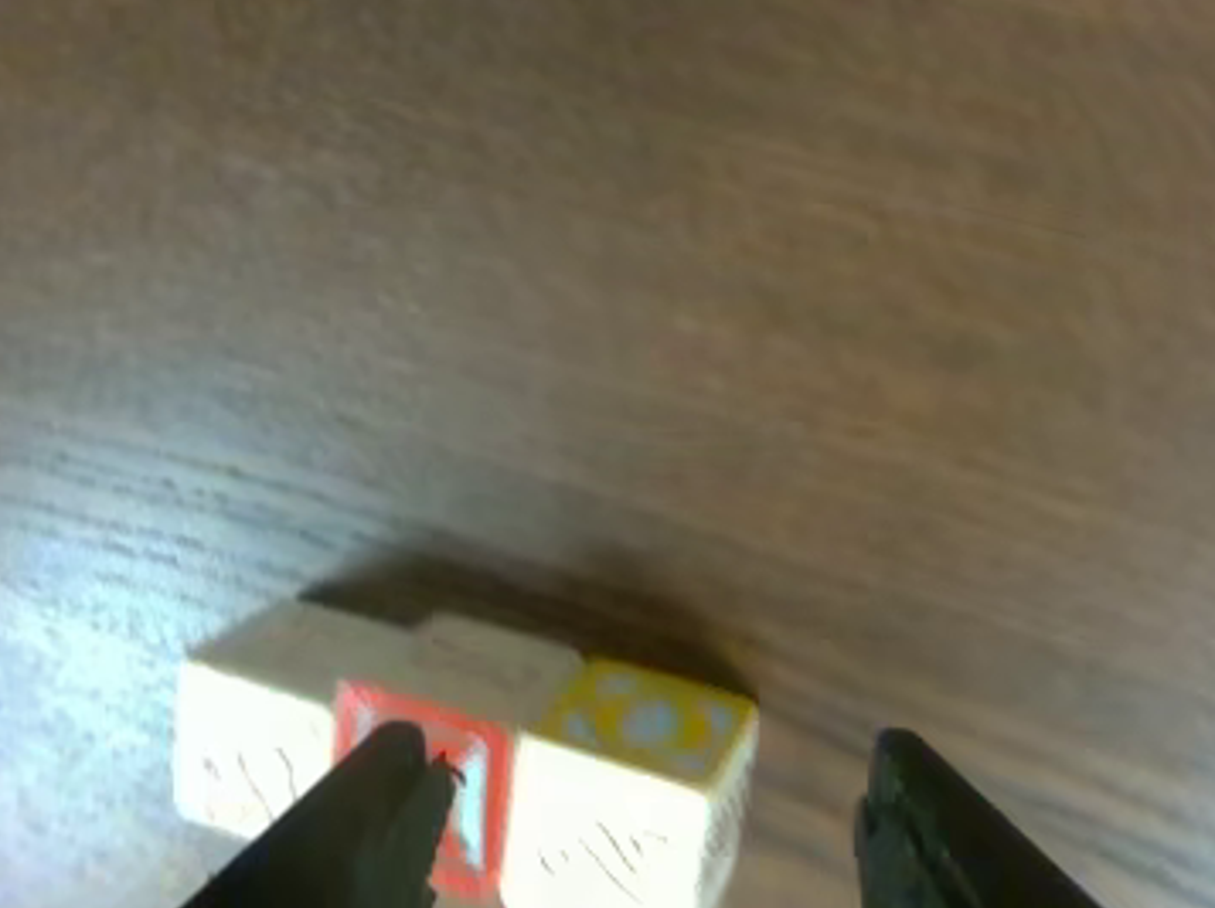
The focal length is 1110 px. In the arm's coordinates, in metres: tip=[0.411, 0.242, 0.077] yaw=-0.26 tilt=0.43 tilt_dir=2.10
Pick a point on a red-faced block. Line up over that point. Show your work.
Red-faced block: pixel (488, 749)
Going straight down, the gripper lands at: (809, 533)
Error right in the picture ≈ -0.041 m
Error up in the picture ≈ -0.029 m
Picture right, in the arm's axes = (cos(yaw), sin(yaw)) = (cos(-0.26), sin(-0.26)) = (0.966, -0.257)
Picture up, in the arm's axes = (-sin(yaw), cos(yaw)) = (0.257, 0.966)
Move = error right × picture right + error up × picture up = -0.041 × (0.966, -0.257) + (-0.029) × (0.257, 0.966) = (-0.047, -0.017) m
Target = tip + move = (0.411, 0.242) + (-0.047, -0.017) = (0.364, 0.225) m
Length of the move = √((-0.047)² + (-0.017)²) = 0.050 m
Already lined up (within 0.02 m)? 0.050 ≥ 0.02, so no
